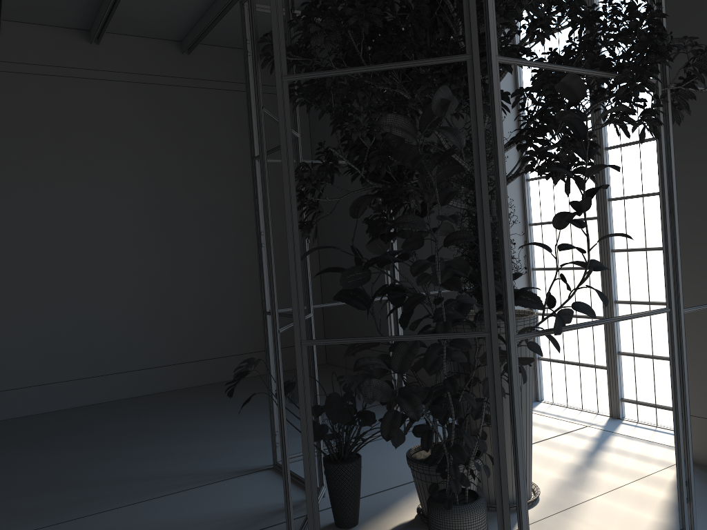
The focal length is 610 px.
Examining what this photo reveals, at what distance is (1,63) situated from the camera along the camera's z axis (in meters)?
6.65

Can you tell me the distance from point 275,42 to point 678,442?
2.67m

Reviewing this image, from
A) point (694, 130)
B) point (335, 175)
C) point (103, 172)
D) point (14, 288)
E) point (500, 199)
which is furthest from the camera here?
point (335, 175)

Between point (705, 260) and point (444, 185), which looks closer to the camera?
point (444, 185)

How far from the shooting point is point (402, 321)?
328 cm

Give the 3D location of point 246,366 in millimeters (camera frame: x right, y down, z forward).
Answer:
(-609, 577, 3472)

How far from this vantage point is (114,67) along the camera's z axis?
7247 mm

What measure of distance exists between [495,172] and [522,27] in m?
1.33

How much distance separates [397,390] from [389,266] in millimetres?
1265

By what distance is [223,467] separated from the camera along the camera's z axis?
4.56 m

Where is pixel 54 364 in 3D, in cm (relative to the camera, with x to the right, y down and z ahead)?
(-334, 112, 685)

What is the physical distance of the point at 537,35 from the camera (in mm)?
3659

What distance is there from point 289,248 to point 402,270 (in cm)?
448

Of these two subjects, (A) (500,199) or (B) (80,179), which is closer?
(A) (500,199)

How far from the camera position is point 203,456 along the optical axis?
15.9ft

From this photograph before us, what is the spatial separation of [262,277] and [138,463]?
1.82 meters

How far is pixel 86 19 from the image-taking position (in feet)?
22.3

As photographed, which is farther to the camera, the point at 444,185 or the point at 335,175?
the point at 335,175

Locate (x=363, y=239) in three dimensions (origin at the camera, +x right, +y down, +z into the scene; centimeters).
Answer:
(12, -31, 760)

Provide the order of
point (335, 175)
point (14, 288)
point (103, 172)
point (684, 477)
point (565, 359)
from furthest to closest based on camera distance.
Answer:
1. point (335, 175)
2. point (103, 172)
3. point (14, 288)
4. point (565, 359)
5. point (684, 477)

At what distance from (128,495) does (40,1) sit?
5065mm

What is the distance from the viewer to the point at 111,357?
23.5 feet

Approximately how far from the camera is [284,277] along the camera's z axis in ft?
27.4
